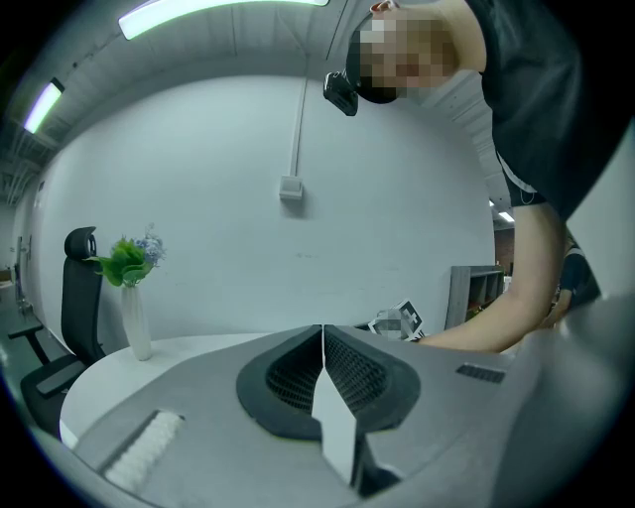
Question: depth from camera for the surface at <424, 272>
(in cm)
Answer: 72.5 cm.

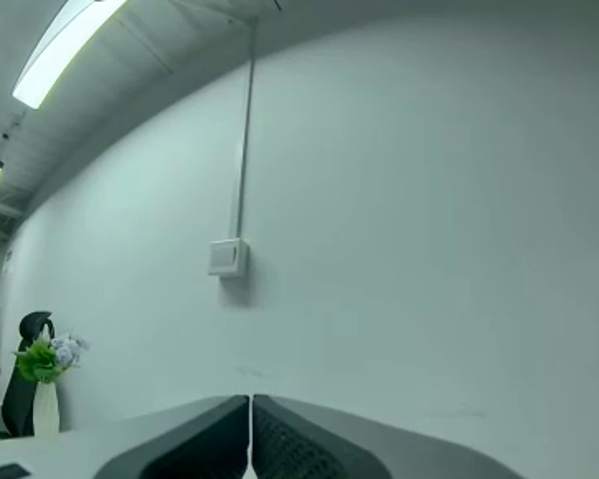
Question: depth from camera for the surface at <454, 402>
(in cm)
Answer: 35.2 cm.

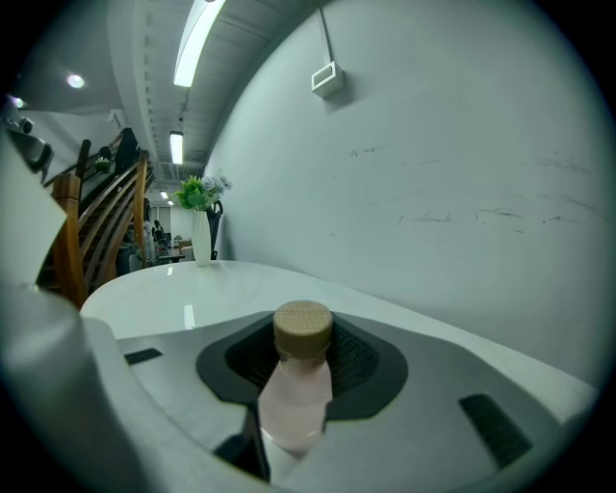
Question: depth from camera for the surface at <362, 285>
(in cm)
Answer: 31.4 cm.

